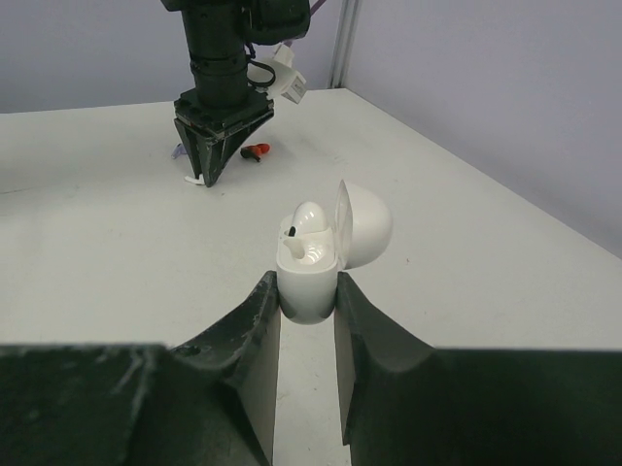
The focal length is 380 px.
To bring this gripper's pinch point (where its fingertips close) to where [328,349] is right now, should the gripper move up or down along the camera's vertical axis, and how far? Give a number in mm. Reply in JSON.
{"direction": "down", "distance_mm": 79}

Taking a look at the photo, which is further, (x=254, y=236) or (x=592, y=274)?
(x=592, y=274)

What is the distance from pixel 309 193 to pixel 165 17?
424 millimetres

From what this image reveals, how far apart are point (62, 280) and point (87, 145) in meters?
0.250

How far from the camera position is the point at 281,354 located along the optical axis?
0.310 m

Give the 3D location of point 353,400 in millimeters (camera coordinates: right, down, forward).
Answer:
(9, 38, 87)

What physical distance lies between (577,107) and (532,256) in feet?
0.765

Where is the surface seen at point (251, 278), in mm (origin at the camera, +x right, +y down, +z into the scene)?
(-60, 42, 370)

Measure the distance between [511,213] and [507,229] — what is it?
1.99 inches

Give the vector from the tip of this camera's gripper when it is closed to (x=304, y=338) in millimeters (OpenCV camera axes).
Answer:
(-5, 71, 177)

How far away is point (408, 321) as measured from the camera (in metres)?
0.361

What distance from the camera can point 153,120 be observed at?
585 mm

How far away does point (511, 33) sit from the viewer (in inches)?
22.49

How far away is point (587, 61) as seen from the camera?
0.504 meters

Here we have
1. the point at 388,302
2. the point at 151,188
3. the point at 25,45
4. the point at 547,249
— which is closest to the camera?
the point at 388,302

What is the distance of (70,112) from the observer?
56.4cm

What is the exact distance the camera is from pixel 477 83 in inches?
25.00

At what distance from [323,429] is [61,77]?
66.7cm

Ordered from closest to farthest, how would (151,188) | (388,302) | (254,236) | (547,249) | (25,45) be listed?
1. (388,302)
2. (254,236)
3. (151,188)
4. (547,249)
5. (25,45)

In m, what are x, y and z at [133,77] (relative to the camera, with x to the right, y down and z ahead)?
(-0.318, -0.282, 0.667)

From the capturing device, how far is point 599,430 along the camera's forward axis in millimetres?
30

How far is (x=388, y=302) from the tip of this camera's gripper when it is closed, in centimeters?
24.3

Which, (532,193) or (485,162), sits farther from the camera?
(485,162)

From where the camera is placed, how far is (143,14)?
619mm

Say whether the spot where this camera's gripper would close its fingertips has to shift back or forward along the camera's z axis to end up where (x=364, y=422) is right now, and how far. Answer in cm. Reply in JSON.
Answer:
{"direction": "back", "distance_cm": 7.8}

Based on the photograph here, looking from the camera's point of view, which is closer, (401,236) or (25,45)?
(401,236)

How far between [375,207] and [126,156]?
0.468m
